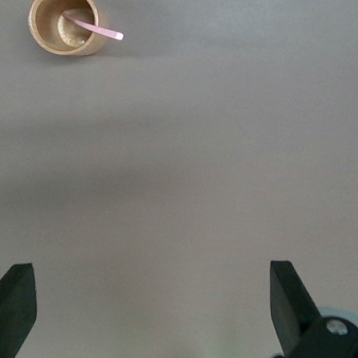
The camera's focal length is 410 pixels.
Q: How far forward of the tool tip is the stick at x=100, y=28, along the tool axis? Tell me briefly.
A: Roughly 37.9cm ahead of the tips.
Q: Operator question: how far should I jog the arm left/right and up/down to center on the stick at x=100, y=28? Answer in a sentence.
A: Slide 8.7cm to the left and 13.4cm up.
